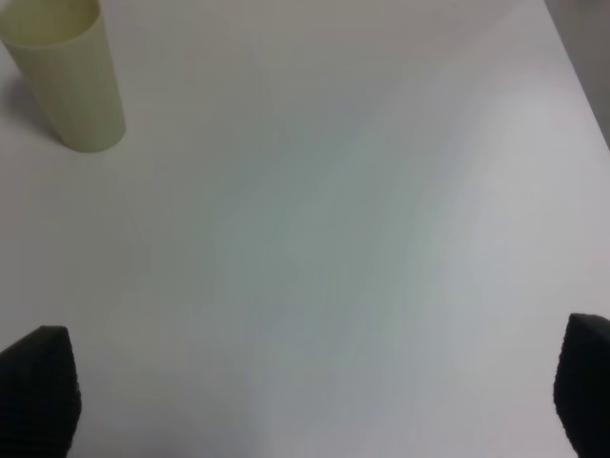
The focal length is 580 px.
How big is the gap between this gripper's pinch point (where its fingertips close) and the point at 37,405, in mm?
52

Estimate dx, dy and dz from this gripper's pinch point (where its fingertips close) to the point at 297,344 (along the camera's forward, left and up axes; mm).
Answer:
(266, 9, -47)

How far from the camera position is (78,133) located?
0.45m

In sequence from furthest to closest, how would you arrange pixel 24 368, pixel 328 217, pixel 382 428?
pixel 328 217 > pixel 382 428 > pixel 24 368

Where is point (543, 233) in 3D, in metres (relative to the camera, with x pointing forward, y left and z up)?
(0.463, -0.187, -0.003)

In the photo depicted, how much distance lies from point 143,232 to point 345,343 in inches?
6.68

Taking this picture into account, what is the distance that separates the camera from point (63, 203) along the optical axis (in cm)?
44.1

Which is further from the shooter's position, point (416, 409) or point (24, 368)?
point (416, 409)

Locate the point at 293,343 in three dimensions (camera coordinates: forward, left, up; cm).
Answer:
(38.7, 0.9, -7.5)

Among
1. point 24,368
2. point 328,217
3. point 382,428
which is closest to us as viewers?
point 24,368

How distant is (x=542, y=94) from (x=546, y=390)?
0.31 metres

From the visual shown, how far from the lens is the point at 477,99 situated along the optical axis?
1.835ft

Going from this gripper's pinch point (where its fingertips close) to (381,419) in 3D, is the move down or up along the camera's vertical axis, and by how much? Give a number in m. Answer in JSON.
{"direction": "down", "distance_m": 0.087}

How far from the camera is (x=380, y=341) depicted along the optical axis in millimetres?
393

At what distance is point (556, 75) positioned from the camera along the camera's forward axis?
592mm

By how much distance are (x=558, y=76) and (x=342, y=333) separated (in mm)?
377

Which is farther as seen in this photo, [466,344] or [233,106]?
[233,106]

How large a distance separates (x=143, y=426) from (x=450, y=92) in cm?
40.5

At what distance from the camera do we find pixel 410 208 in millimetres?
468

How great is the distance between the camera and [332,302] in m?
0.41

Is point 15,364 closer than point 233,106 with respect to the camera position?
Yes

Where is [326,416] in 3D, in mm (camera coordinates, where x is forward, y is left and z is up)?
(358, -12, -115)

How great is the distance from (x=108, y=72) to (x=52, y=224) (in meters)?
0.12

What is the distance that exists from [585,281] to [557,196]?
3.30 inches

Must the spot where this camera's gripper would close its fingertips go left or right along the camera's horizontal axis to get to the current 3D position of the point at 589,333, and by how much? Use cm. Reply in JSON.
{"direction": "right", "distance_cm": 5.2}

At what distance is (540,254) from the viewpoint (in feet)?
1.48

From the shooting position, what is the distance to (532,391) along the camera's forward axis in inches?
14.98
